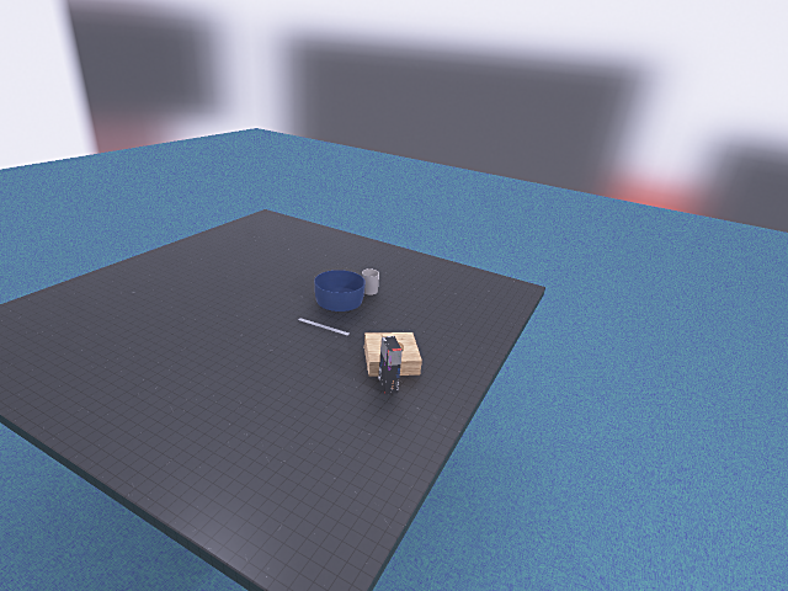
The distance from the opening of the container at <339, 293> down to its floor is 5 centimeters.
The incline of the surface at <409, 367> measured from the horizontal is 89 degrees.
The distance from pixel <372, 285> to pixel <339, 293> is 14 centimeters.
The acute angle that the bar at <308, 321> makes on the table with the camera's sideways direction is 23 degrees.
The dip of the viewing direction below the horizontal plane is 28 degrees.
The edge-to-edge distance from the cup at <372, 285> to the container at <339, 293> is 1 centimeter.
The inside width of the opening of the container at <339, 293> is 13 centimeters.
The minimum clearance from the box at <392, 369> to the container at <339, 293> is 28 centimeters.
